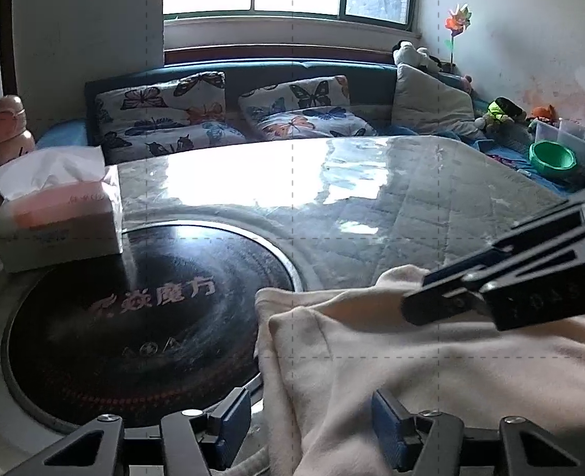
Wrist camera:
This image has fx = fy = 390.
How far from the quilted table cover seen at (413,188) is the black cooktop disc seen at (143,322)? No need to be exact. 0.4 m
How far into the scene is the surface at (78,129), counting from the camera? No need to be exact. 1.4 m
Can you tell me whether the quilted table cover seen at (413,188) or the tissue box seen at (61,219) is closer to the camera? the tissue box
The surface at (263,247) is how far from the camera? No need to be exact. 0.3 m
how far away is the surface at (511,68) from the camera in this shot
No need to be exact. 2.1 m
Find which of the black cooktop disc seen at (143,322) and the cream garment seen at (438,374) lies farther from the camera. the black cooktop disc
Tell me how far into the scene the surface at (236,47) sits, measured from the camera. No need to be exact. 2.0 m
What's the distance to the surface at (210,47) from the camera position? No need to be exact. 2.0 m
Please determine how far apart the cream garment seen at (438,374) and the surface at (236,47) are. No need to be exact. 2.3 m
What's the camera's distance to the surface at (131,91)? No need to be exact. 1.6 m
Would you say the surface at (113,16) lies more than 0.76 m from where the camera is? yes
